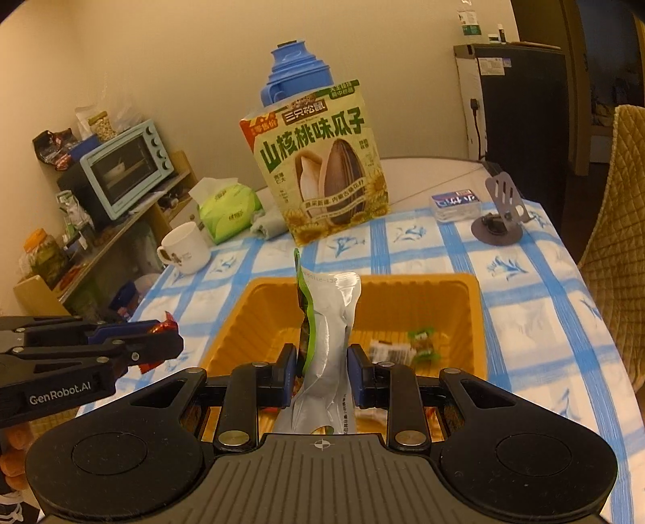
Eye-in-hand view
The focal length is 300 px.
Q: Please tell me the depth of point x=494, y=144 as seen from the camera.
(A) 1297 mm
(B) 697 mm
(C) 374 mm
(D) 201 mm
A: B
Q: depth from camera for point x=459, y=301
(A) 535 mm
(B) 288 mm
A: B
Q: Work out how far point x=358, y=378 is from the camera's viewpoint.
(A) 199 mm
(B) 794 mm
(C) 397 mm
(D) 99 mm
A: D
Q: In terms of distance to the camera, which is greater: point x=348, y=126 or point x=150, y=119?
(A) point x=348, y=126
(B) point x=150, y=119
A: B
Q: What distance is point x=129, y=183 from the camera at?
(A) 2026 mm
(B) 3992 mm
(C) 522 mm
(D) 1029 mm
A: D
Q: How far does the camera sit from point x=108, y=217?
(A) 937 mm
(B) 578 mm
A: A
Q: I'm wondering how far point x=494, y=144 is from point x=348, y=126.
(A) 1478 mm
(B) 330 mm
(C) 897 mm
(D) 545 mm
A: D
